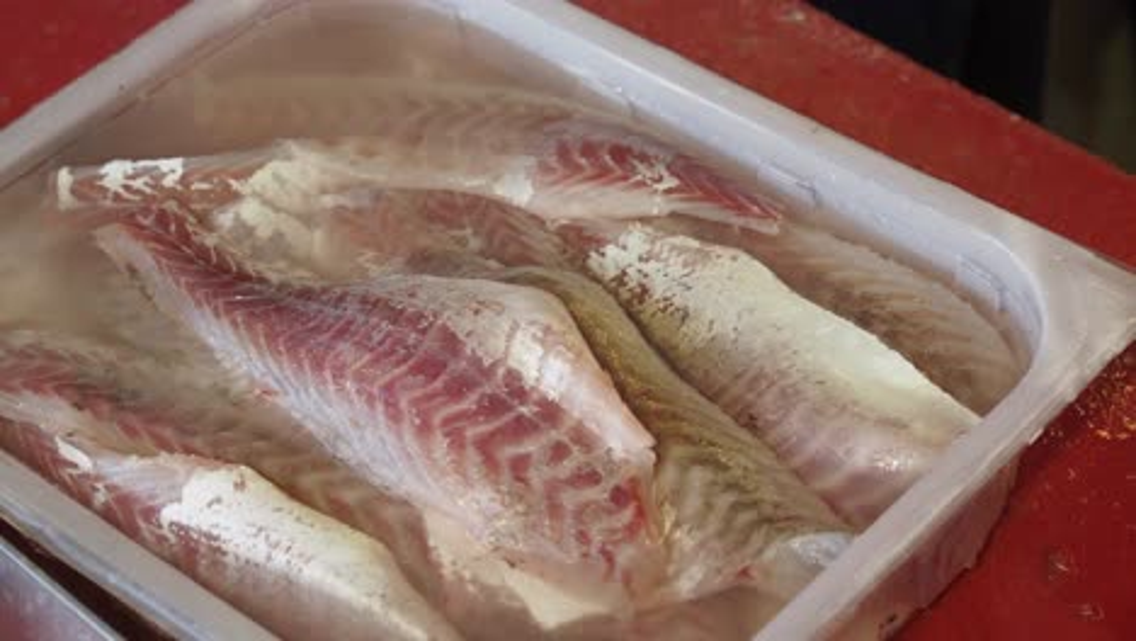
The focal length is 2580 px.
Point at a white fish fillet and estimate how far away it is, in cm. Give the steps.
Position in the image: (447, 156)
Opposite edges: (59, 171), (777, 214)
Size in the image = sqrt((777 - 59)**2 + (214 - 171)**2) = 719 px
Real size ~ 25.0 cm
Depth = focal length * real size / size in the image = 2580 * 25.0 / 719 = 89.7 cm
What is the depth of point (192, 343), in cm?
84.7
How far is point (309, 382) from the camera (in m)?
0.811
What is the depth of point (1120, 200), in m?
0.945
